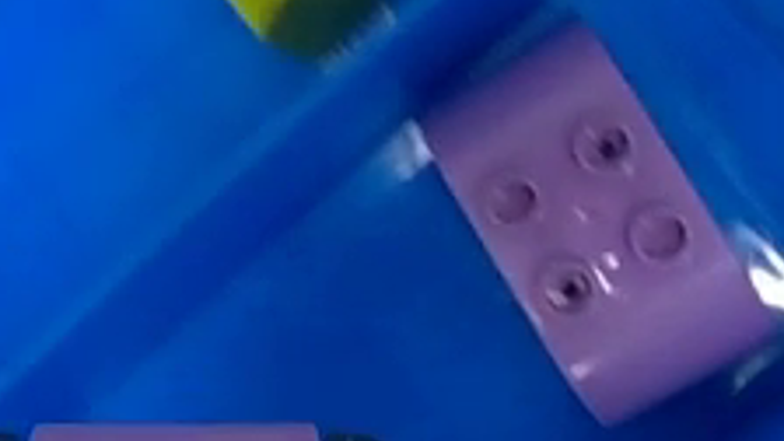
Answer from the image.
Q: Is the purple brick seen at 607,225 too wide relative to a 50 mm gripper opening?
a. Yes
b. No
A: b
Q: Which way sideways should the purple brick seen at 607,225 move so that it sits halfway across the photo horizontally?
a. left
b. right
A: a
